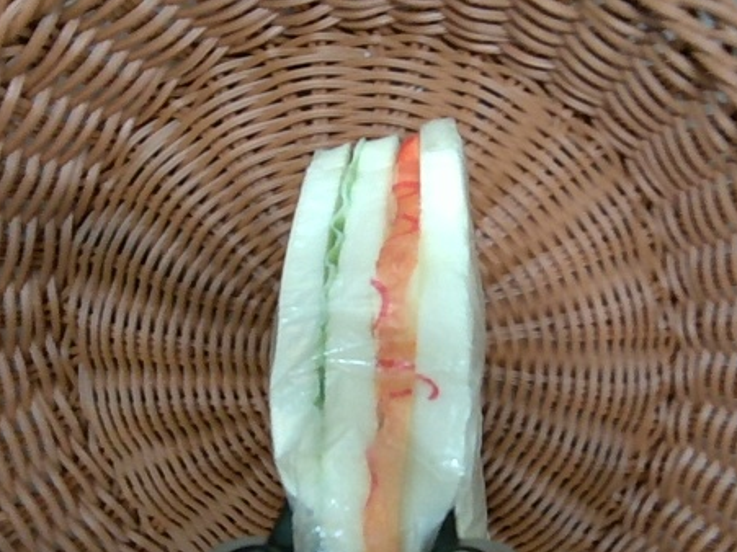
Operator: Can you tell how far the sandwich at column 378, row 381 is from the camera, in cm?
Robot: 13.4 centimetres
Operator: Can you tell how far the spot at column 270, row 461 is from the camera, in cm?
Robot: 23.4 centimetres
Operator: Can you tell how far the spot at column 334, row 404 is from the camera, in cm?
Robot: 13.3 centimetres
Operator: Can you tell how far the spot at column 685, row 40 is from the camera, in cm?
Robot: 16.2 centimetres
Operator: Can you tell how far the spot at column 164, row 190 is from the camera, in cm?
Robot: 22.5 centimetres
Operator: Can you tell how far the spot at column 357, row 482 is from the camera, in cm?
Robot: 12.6 centimetres
